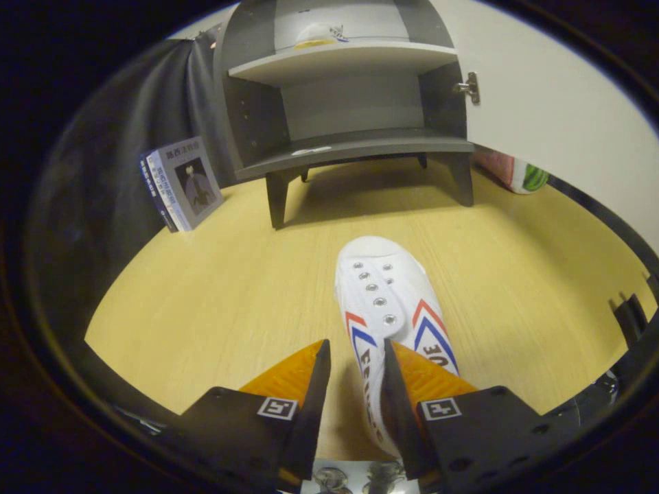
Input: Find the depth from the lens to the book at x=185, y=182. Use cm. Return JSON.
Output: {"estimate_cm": 45}
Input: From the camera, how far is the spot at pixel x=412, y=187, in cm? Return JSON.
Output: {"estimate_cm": 40}
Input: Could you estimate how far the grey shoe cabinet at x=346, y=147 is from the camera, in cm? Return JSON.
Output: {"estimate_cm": 28}
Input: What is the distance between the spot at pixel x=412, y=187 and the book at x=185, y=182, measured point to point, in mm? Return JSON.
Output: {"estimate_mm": 524}
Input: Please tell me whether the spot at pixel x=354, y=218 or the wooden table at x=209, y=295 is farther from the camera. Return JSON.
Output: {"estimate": "spot at pixel x=354, y=218"}
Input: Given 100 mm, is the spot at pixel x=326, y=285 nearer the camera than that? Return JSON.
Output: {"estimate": false}
